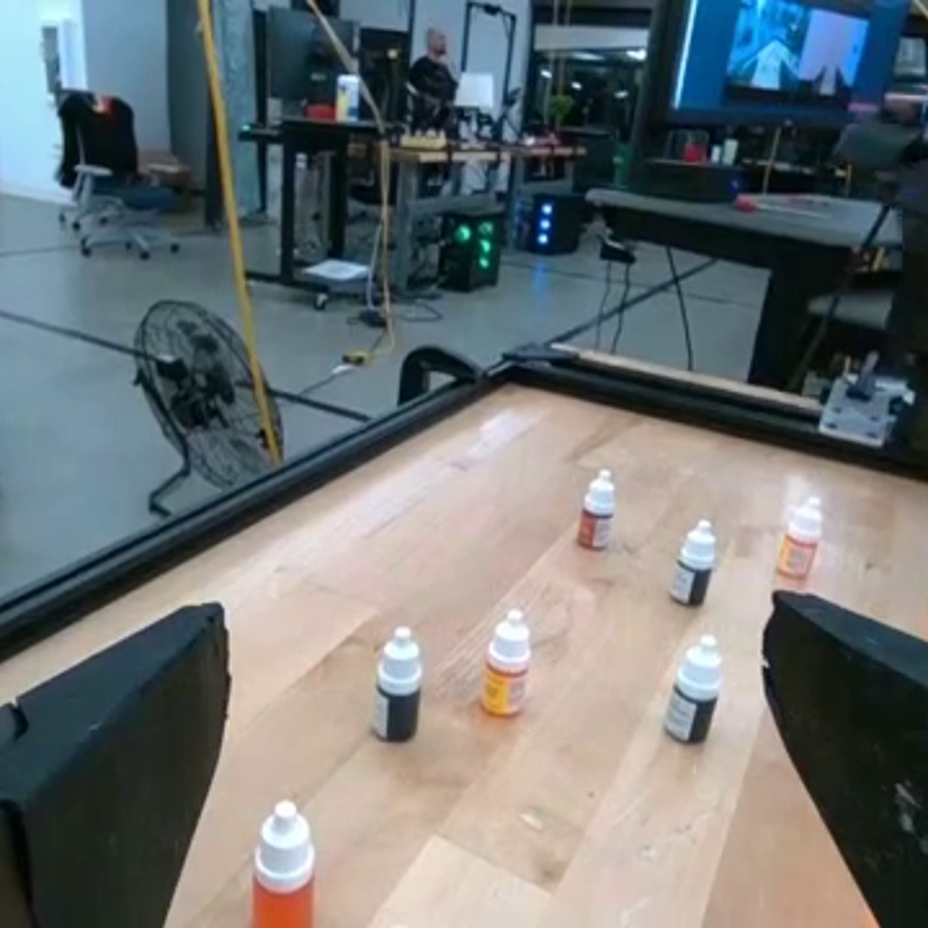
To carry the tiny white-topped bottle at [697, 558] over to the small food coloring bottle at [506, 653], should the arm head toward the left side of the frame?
yes

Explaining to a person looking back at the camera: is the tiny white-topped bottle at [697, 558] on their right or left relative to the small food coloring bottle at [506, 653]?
left

